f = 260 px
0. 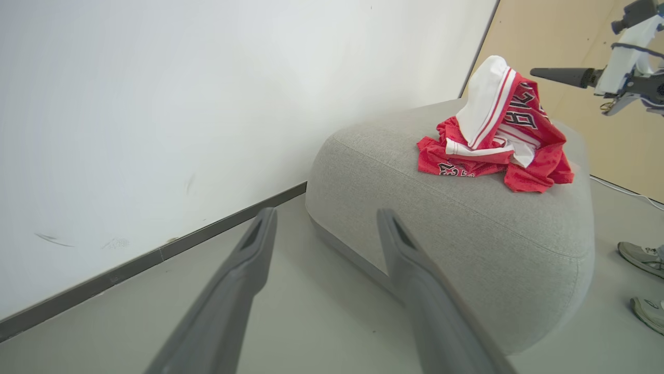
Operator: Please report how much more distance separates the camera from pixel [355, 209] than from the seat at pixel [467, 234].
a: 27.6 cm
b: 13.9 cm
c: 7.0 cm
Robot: b: 13.9 cm
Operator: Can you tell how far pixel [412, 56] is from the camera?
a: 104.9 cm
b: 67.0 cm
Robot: a: 104.9 cm
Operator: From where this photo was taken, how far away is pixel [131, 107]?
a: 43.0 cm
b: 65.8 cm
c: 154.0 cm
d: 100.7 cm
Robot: a: 43.0 cm
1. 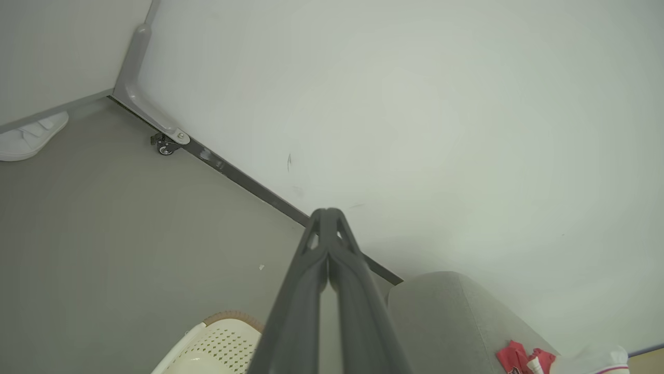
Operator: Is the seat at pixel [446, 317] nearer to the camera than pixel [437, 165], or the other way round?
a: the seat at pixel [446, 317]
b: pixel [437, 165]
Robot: a: the seat at pixel [446, 317]
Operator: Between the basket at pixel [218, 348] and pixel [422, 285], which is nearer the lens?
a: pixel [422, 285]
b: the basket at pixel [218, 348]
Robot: b: the basket at pixel [218, 348]
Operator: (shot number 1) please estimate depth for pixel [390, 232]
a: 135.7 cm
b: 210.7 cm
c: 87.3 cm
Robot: c: 87.3 cm
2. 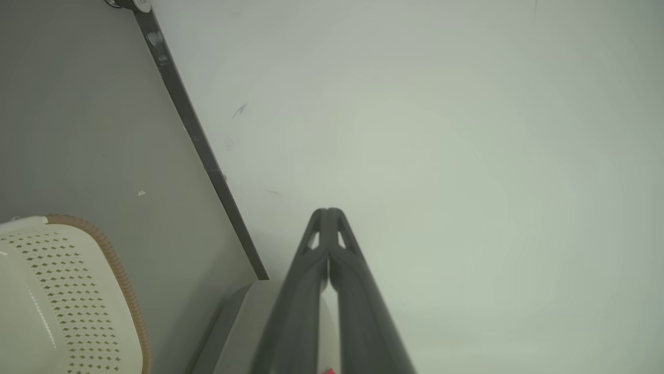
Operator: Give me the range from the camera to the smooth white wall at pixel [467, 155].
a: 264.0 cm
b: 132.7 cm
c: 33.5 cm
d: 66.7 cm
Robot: d: 66.7 cm
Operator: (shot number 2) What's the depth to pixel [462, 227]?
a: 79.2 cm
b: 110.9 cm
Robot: a: 79.2 cm
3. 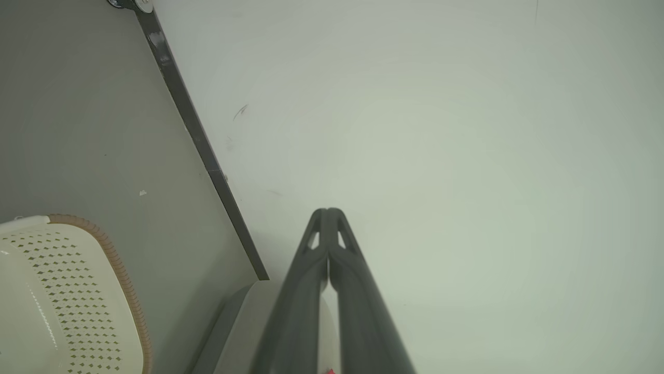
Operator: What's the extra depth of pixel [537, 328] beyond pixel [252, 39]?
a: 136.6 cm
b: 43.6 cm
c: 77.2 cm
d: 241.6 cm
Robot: b: 43.6 cm
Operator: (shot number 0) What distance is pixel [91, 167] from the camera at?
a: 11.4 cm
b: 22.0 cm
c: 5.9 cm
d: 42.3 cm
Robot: d: 42.3 cm
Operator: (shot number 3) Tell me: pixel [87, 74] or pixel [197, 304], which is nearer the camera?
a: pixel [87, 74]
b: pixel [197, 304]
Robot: a: pixel [87, 74]
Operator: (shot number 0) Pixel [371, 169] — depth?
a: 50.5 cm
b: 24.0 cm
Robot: a: 50.5 cm
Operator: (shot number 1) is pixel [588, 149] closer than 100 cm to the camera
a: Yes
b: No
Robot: a: Yes
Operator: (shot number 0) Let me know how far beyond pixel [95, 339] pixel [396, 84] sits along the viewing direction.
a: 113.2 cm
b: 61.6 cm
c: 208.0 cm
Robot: b: 61.6 cm
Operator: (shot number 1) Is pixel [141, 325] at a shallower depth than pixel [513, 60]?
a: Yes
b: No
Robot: a: Yes
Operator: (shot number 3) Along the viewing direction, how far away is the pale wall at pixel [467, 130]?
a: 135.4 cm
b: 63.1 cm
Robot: b: 63.1 cm
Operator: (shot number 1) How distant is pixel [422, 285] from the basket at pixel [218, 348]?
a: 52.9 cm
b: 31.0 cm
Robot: a: 52.9 cm
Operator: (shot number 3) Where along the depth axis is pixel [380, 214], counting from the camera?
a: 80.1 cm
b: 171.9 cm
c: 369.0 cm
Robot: a: 80.1 cm
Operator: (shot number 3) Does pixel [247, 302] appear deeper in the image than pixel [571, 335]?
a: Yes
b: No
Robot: b: No
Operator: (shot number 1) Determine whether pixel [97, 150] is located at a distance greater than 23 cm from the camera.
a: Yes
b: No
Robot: a: Yes
